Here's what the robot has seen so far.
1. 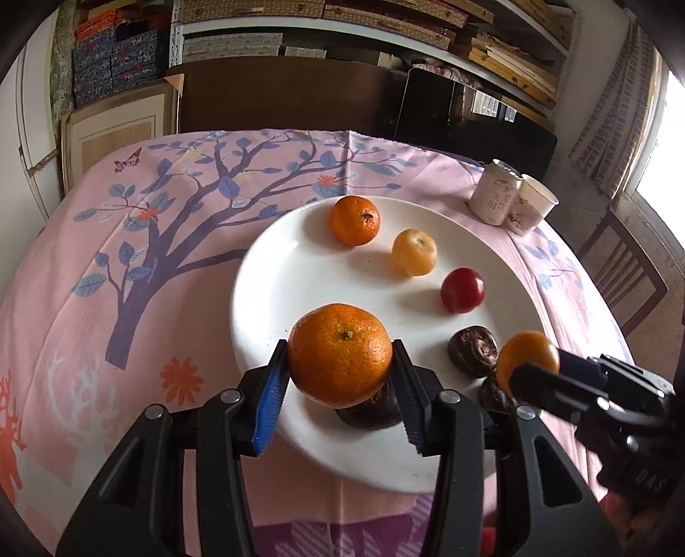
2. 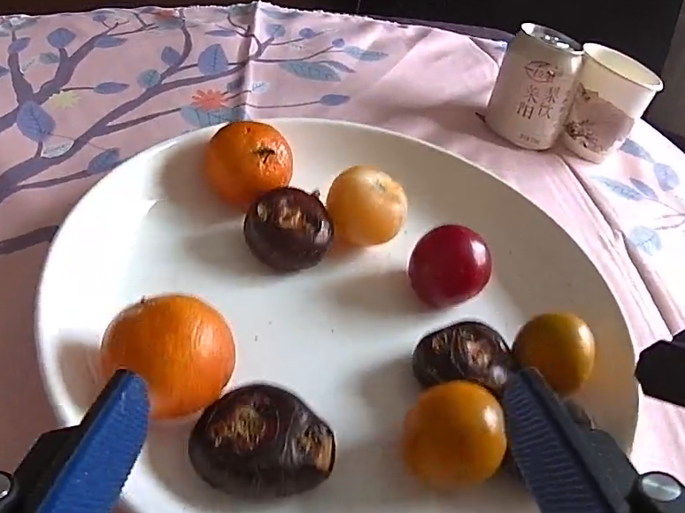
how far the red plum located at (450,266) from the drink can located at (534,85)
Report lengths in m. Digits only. 0.216
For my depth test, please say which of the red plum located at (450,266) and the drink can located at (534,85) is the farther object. drink can
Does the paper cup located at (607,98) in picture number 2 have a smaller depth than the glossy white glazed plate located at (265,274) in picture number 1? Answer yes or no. No
